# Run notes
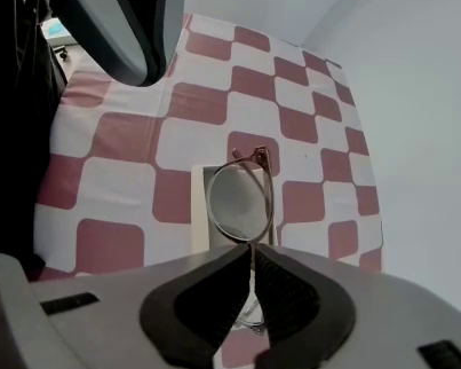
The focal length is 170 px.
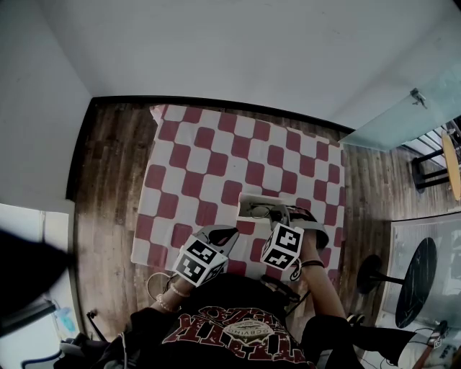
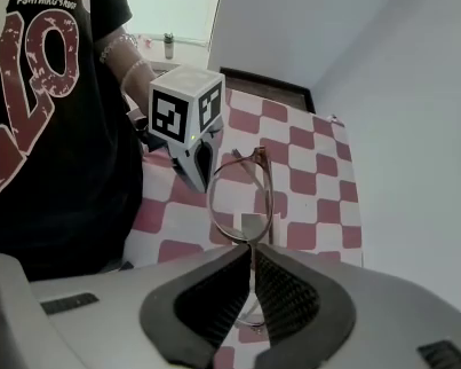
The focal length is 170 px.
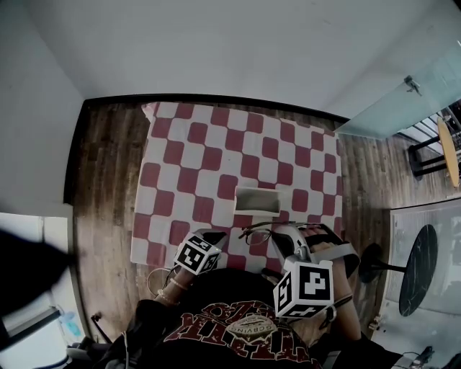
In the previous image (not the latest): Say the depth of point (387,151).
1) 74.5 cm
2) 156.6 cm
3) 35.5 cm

1

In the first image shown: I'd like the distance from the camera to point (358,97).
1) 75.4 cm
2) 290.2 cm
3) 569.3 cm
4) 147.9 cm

1

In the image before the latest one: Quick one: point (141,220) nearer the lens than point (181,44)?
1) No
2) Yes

2

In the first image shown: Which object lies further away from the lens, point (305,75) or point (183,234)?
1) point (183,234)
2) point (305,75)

2

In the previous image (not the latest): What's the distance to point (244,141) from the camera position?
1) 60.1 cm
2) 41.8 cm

2

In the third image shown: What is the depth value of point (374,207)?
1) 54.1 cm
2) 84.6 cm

2

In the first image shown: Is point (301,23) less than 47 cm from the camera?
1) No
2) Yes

1

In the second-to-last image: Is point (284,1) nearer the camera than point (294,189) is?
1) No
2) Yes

1

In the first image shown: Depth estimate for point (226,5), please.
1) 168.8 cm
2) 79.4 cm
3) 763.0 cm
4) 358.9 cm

2

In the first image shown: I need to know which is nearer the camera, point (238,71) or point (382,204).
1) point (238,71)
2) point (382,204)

1

